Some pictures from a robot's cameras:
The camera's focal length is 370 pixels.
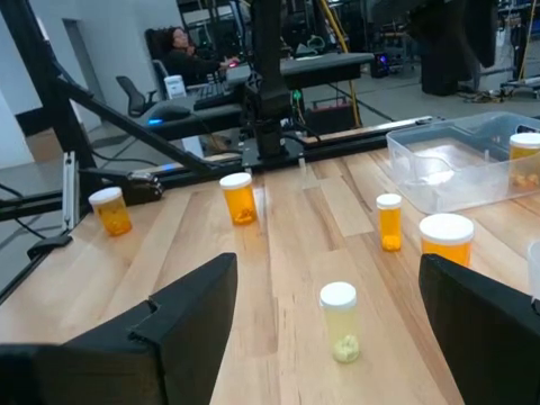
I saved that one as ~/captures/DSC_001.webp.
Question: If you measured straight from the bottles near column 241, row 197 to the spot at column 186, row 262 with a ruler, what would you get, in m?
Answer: 0.120 m or so.

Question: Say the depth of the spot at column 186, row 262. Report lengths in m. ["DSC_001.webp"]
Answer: The camera is 0.481 m from the spot at column 186, row 262.

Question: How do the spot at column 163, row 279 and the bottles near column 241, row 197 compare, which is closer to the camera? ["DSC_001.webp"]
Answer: Pretty sure it's the spot at column 163, row 279.

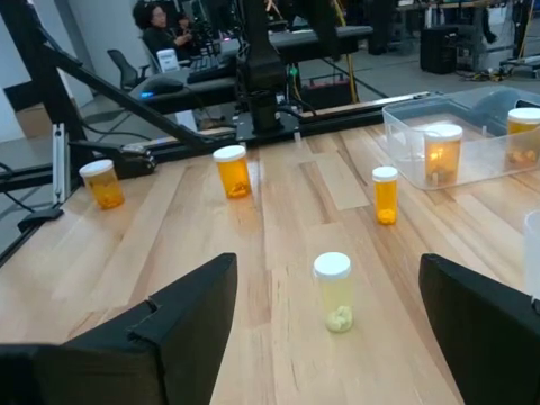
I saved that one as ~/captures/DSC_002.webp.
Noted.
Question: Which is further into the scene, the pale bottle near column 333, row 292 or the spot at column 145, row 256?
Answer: The spot at column 145, row 256 is the more distant one.

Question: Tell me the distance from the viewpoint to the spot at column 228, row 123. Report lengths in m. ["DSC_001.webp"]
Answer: Somewhere near 1.148 m.

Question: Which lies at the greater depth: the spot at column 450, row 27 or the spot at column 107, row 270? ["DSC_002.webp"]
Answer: That's the spot at column 450, row 27.

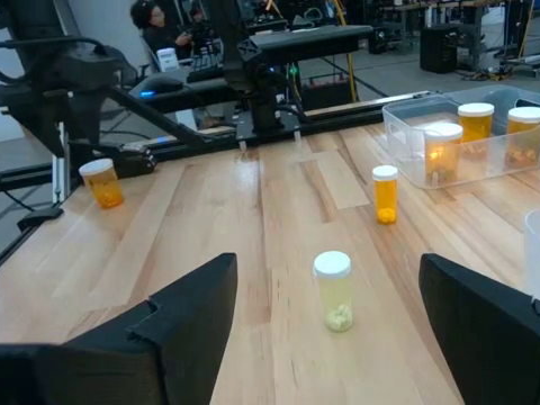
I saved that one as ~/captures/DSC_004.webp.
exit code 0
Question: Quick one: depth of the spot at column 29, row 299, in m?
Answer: It's about 0.410 m away.

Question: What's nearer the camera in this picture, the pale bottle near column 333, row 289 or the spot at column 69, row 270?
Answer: The pale bottle near column 333, row 289 is closer.

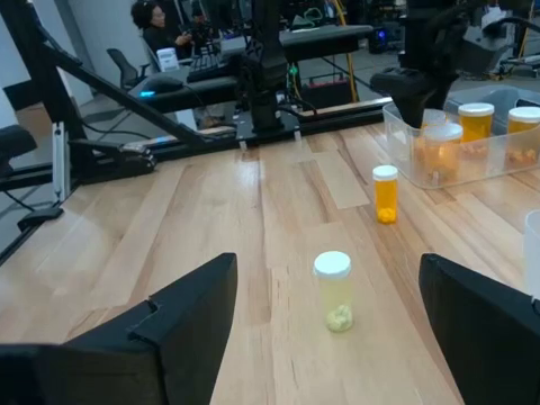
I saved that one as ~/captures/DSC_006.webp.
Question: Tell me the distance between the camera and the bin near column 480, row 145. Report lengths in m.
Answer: Somewhere near 0.426 m.

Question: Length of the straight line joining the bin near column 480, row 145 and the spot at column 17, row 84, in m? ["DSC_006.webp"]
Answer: It's about 5.309 m.

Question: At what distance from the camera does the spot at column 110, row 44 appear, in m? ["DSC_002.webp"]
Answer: It's about 5.142 m away.

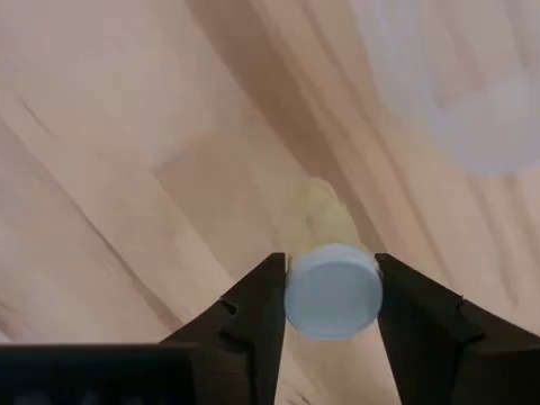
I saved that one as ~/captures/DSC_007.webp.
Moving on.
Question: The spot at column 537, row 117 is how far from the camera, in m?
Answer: It's roughly 0.204 m from the lens.

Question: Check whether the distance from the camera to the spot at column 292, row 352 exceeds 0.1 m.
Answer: yes

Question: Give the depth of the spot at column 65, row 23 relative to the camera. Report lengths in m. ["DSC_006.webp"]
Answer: It's 4.982 m away.

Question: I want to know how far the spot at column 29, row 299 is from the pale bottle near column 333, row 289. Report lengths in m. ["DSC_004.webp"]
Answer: 0.336 m

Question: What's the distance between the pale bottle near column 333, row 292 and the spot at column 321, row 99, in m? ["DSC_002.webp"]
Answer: Approximately 2.136 m.

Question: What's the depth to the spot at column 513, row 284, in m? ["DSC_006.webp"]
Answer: 0.288 m from the camera.

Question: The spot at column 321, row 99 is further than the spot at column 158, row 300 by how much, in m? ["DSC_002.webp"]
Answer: The spot at column 321, row 99 is farther by 2.193 m.

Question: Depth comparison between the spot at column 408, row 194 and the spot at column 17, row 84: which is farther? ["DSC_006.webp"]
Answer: The spot at column 17, row 84 is the more distant one.

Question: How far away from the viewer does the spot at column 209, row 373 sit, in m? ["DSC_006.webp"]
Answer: About 0.084 m.

